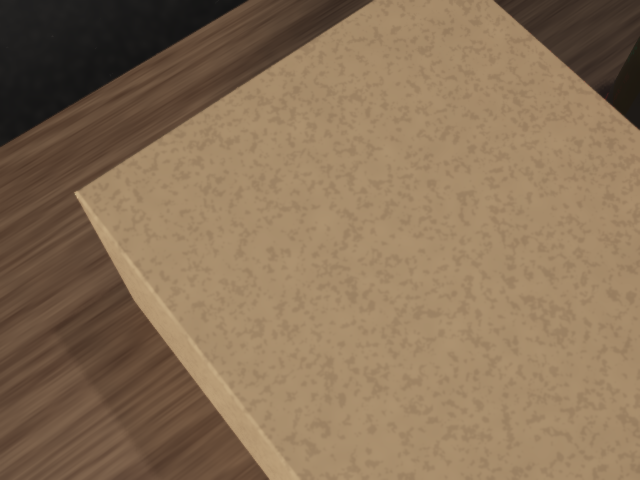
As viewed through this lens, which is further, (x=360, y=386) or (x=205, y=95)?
(x=205, y=95)

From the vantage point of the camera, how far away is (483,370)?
0.20m

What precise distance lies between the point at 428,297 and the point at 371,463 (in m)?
0.04

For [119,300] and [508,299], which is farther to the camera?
[119,300]

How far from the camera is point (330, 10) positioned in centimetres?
35.5

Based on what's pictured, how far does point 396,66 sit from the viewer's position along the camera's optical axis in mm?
240

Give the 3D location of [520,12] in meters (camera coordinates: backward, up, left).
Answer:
(-0.356, 0.097, -0.086)

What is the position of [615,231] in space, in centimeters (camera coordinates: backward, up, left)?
(-21.9, 0.2, -7.8)

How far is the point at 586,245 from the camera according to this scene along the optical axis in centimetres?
21.7

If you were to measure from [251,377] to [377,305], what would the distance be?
36 mm

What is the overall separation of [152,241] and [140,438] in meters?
0.09

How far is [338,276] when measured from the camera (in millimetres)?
213

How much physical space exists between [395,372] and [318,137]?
6.9 cm

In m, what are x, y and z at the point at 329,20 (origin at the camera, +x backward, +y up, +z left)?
(-0.353, 0.093, -0.004)

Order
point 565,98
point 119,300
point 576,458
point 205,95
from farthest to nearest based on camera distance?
point 205,95 > point 119,300 > point 565,98 > point 576,458

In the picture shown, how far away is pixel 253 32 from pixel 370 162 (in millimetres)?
146

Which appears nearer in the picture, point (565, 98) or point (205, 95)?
point (565, 98)

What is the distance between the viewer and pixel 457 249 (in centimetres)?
21.6

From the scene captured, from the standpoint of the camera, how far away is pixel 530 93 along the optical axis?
23.7 cm

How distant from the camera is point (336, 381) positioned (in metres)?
0.20

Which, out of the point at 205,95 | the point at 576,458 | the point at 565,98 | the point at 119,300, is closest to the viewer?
the point at 576,458

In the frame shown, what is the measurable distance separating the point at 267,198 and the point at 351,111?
3.6cm

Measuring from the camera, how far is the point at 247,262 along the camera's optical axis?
0.21 metres
